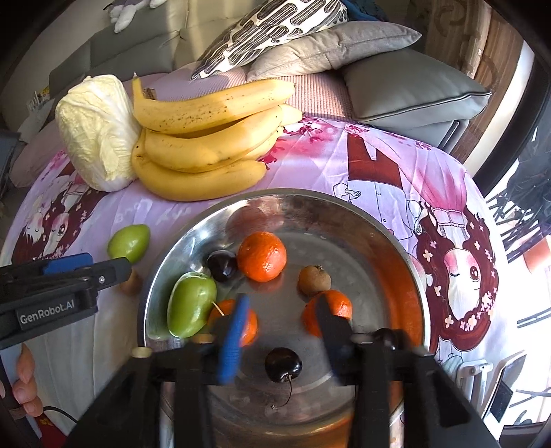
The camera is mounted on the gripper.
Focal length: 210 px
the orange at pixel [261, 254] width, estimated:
4 cm
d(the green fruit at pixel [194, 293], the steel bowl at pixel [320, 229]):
12 cm
